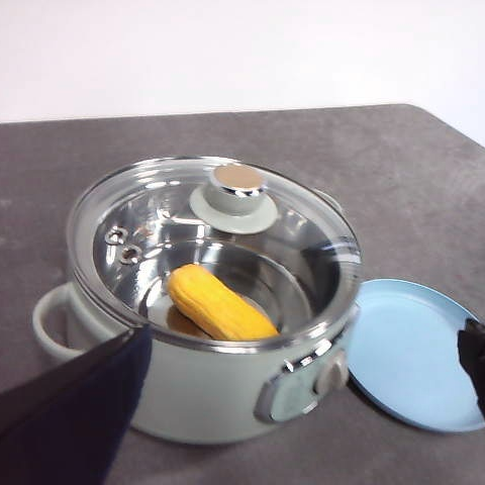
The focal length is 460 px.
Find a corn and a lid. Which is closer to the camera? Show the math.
Corn: at (197, 293), depth ≈ 40.3 cm
Lid: at (278, 245), depth ≈ 48.1 cm
Comparison: 40.3 < 48.1
Closer: corn
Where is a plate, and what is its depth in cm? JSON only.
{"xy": [402, 356], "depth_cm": 50.3}
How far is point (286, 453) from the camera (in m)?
0.398
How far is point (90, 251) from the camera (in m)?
0.339
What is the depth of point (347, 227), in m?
0.450
